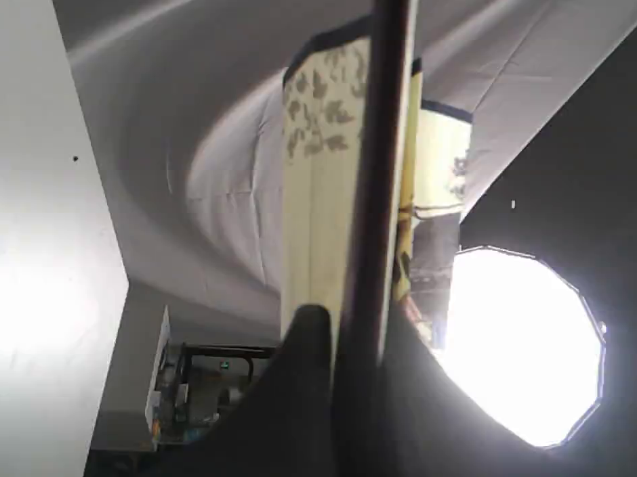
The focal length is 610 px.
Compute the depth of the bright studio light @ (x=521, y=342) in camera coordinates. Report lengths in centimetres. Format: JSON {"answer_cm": 288.0}
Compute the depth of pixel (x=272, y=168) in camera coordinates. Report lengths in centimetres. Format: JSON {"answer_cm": 177.2}
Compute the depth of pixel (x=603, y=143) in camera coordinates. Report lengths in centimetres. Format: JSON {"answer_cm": 339.1}
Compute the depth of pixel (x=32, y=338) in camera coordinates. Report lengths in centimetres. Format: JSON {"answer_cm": 41.0}
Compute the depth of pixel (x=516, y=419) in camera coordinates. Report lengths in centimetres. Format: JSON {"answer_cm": 281.4}
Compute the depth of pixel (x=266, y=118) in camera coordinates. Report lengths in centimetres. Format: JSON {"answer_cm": 157.1}
